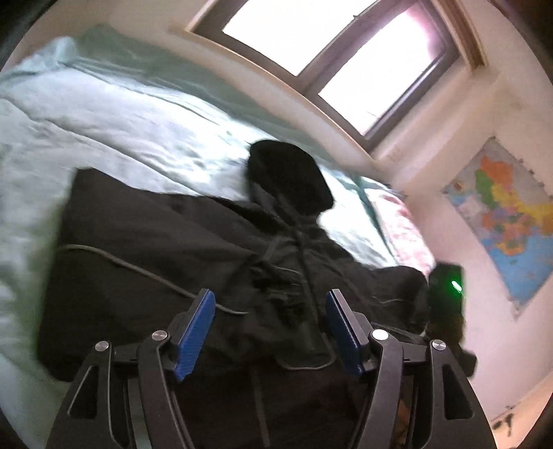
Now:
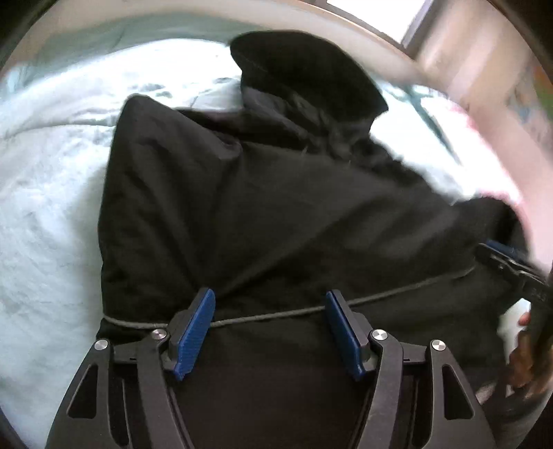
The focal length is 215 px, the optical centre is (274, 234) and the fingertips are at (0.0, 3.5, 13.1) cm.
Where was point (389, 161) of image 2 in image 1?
[325, 241]
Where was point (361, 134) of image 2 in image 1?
[312, 223]
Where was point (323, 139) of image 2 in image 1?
[292, 227]
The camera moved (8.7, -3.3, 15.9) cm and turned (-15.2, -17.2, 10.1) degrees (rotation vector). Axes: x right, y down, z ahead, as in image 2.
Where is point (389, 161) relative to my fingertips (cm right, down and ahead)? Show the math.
Same point in image 1: (325, 241)
Lens distortion: too large to triangulate
Depth ≈ 25.7 cm
Right of the camera ≈ 16.1 cm
Down from the camera ≈ -10.2 cm
From the fingertips = (right, down, depth) − fingertips = (16.1, -10.2, 25.7) − (0.0, 3.5, 13.1) = (16.1, -13.7, 12.6) cm
Between the fingers? no
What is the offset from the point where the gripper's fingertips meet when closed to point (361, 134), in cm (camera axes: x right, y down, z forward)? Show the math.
Same point in image 1: (312, 223)
Lens distortion: too large to triangulate
Depth ≈ 25.9 cm
Right of the camera ≈ 12.3 cm
Down from the camera ≈ -14.0 cm
From the fingertips = (right, down, depth) − fingertips = (12.3, -14.0, 25.9) − (0.0, 3.5, 13.1) = (12.3, -17.5, 12.8) cm
Between the fingers? no
